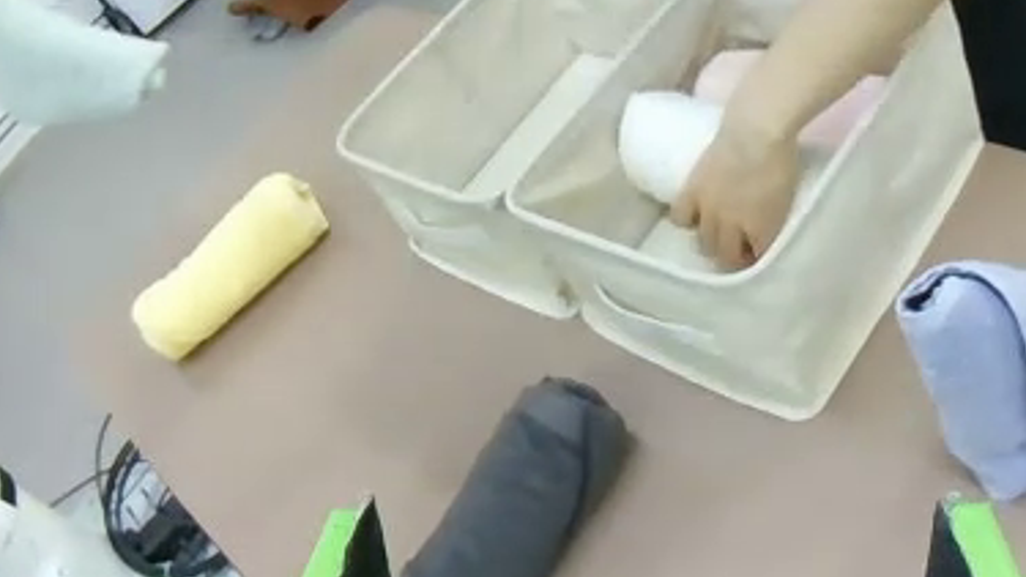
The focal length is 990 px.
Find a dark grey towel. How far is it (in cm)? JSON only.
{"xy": [548, 466], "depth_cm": 61.5}
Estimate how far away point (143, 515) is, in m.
1.000
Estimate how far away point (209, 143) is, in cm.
303.9
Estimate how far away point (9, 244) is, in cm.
325.3
